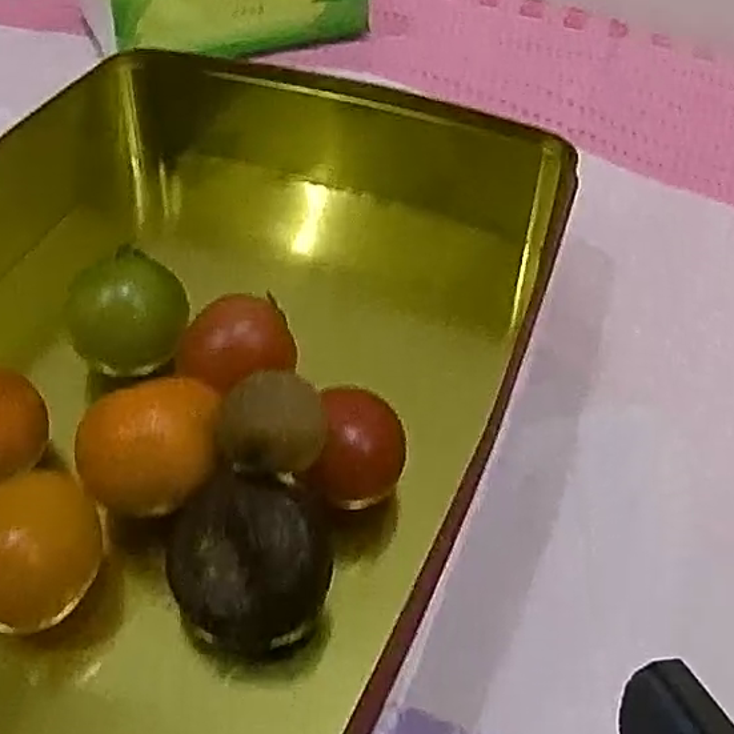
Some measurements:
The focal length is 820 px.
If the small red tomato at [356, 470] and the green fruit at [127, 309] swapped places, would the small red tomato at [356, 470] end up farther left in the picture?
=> yes
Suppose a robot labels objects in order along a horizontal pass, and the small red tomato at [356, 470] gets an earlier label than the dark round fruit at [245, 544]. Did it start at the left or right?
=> right
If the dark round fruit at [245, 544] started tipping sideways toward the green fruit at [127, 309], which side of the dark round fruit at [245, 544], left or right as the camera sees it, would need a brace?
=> left
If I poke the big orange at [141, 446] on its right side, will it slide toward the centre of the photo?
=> no
